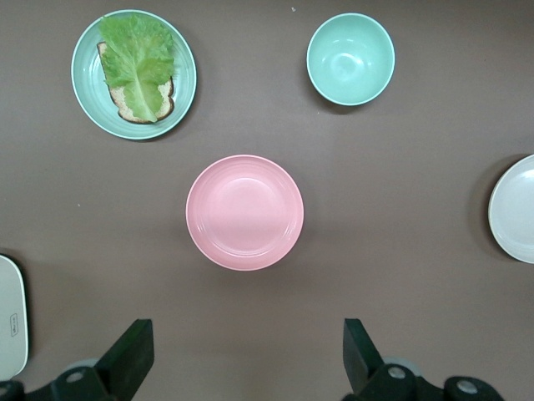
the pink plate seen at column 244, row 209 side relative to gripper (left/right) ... Left
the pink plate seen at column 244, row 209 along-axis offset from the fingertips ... 41.0 cm
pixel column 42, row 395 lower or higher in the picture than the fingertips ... Lower
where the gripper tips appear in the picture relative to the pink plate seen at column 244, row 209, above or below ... Below
